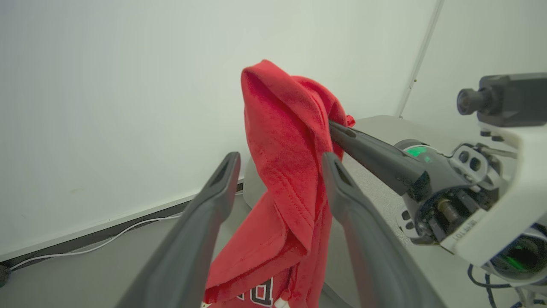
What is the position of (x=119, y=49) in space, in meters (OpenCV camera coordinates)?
(-0.334, -0.217, 0.444)

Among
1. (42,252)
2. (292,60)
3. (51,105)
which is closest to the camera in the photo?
(51,105)

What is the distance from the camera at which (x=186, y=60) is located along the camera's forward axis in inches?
21.48

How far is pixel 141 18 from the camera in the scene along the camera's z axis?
1.458 feet

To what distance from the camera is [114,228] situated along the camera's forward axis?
0.60m

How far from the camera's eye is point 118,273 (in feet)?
1.67

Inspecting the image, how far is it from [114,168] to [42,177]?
5.55 inches

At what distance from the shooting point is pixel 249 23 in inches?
24.08

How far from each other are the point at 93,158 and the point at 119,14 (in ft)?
1.10

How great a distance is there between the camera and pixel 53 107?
0.41m

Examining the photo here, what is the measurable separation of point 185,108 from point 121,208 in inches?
13.79

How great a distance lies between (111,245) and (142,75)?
1.567ft

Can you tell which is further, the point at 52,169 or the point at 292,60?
the point at 292,60

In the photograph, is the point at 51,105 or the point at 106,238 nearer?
the point at 51,105

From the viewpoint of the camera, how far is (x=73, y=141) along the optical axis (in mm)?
457

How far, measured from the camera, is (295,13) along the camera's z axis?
69.0 centimetres

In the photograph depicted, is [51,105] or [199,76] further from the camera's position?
[199,76]

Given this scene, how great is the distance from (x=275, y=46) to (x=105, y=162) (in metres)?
0.61

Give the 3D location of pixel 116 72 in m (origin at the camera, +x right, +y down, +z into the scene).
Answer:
(-0.351, -0.171, 0.457)

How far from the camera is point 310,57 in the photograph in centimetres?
83.0

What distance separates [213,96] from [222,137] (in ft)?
0.49

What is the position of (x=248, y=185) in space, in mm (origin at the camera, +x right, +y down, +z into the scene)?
(-70, 107, 616)

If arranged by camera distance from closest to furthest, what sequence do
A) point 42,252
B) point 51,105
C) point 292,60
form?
1. point 51,105
2. point 42,252
3. point 292,60
